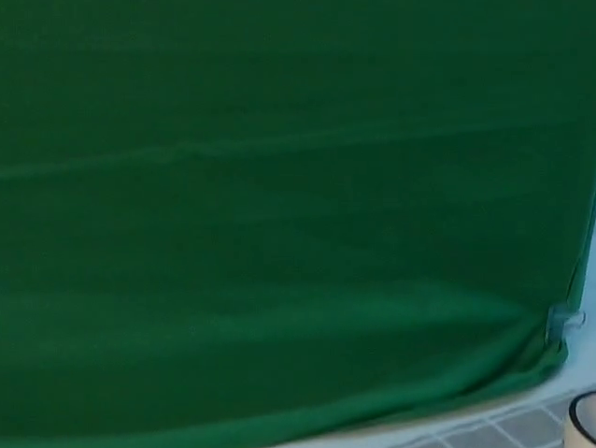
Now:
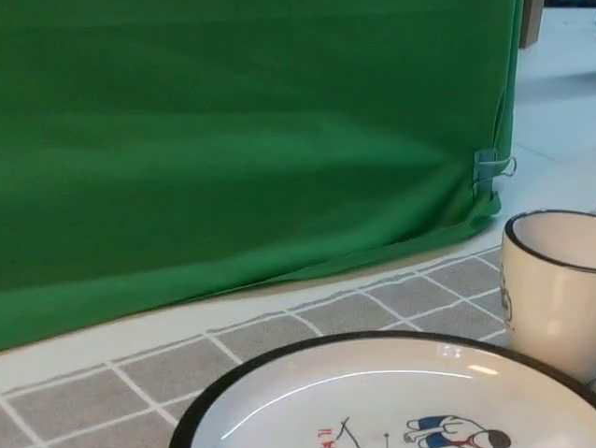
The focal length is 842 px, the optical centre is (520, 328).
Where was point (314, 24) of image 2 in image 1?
[425, 220]
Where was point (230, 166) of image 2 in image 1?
[342, 330]
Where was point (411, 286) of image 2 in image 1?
[482, 435]
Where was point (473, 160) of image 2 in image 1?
[547, 313]
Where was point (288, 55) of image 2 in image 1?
[401, 244]
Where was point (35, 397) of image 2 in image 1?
out of view
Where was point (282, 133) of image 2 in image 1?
[388, 303]
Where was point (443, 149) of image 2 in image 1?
[522, 309]
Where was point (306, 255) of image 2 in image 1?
[395, 401]
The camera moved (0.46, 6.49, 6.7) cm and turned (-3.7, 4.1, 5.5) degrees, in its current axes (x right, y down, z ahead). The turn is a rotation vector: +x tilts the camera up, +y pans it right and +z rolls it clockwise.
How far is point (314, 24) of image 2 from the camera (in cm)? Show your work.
Same point in image 1: (425, 220)
Lens distortion: small
With the camera's turn undone = (425, 220) rotated by (3.7, -4.1, -5.5) degrees = (349, 176)
Parallax in y = 176 - 24 = 152 px
Pixels from centre = 176 - 328 = -152 px
Depth = (focal length * move down - pixels from centre * move ahead) / parallax = (842 * 6.49 - (-152) * 6.7) / 152 = (5464.58 - (-1018.4)) / 152 = 6482.98 / 152 = 42.7 cm
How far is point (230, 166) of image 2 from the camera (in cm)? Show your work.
Same point in image 1: (342, 330)
Lens distortion: small
With the camera's turn undone = (342, 330) rotated by (3.7, -4.1, -5.5) degrees = (276, 295)
Parallax in y = 295 - 166 = 129 px
Pixels from centre = 295 - 328 = -33 px
Depth = (focal length * move down - pixels from centre * move ahead) / parallax = (842 * 6.49 - (-33) * 6.7) / 129 = (5464.58 - (-221.1)) / 129 = 5685.68 / 129 = 44.1 cm
